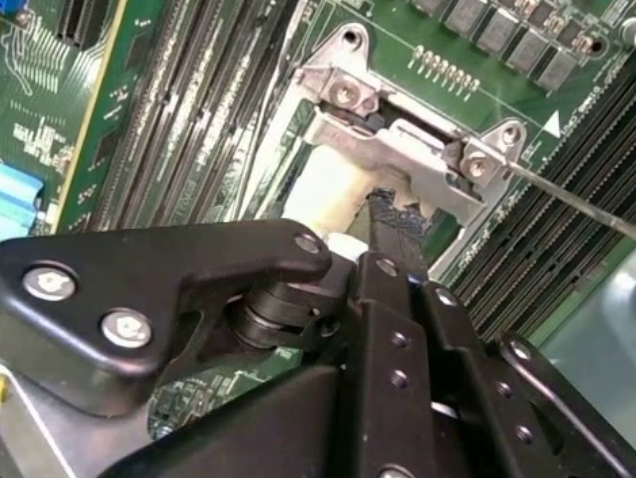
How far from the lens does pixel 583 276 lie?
184 mm

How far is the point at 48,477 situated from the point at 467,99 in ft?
0.46

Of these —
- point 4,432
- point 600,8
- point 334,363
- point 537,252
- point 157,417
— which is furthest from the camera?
point 157,417

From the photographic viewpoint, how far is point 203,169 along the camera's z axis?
17.2 centimetres

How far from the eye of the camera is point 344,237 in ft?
0.45

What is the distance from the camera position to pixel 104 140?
0.15 metres

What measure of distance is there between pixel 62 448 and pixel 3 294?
2.0cm

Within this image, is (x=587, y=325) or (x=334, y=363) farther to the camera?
(x=587, y=325)

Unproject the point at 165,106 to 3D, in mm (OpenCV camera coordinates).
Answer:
(-45, -39, 162)

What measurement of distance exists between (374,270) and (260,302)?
1.03 inches

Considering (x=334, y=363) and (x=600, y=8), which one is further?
(x=600, y=8)

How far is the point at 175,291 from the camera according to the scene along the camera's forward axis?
0.08 m

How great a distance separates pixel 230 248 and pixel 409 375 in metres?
0.04

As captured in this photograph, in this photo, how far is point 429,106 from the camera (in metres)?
0.16

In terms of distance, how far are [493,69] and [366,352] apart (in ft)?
0.35

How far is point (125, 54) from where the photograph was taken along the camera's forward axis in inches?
5.37

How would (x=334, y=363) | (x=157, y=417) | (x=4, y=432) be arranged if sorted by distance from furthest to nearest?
(x=157, y=417), (x=334, y=363), (x=4, y=432)

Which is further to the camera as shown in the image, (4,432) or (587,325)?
(587,325)

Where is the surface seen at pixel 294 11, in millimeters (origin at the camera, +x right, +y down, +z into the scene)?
(-6, -62, 150)

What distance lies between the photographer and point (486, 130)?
0.16 m

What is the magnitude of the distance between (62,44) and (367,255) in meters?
0.11

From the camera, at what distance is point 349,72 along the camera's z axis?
0.15m

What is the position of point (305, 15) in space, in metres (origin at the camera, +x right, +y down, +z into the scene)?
(-0.003, -0.061, 0.150)
